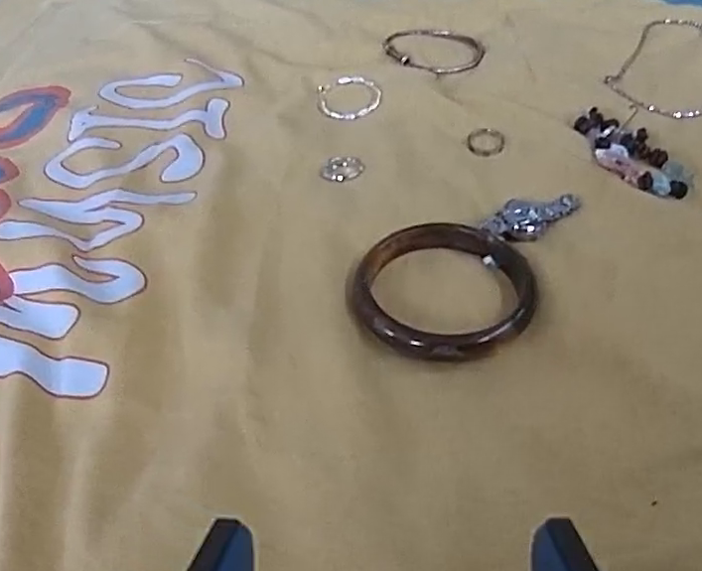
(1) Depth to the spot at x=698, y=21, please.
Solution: 420 mm
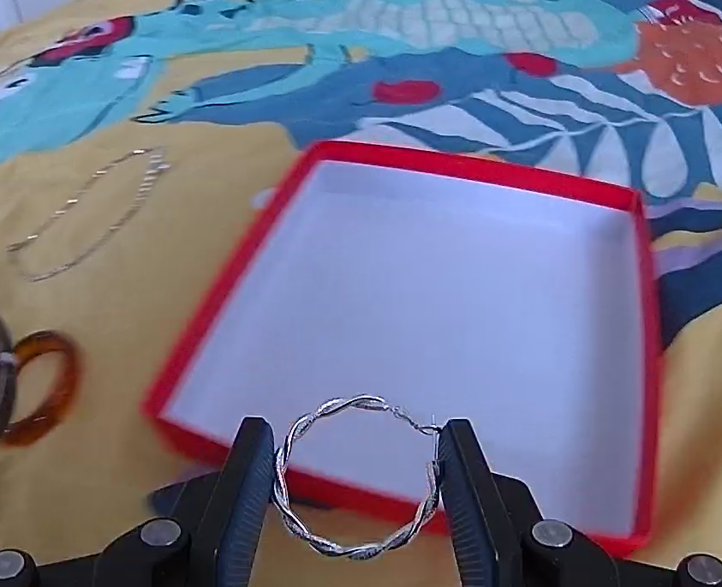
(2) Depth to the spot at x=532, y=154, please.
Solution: 363 mm
